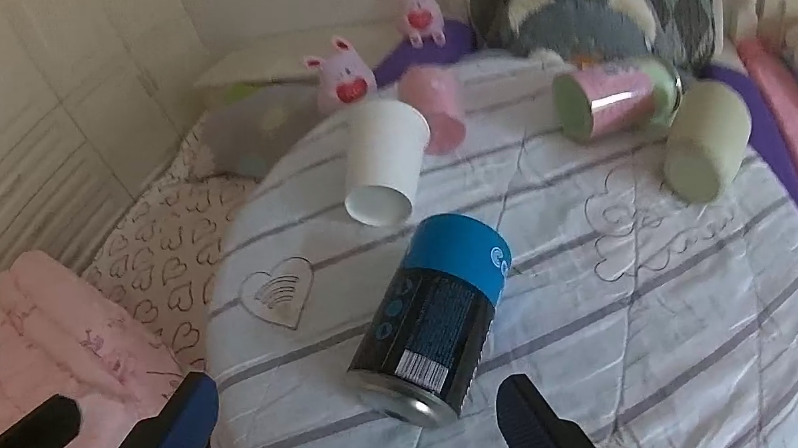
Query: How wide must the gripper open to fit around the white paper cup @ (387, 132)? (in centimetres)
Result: 5.8 centimetres
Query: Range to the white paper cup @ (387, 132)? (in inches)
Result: 12.2 inches
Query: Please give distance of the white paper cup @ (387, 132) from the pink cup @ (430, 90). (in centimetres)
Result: 7.4 centimetres
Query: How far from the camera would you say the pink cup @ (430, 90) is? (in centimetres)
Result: 33.8 centimetres
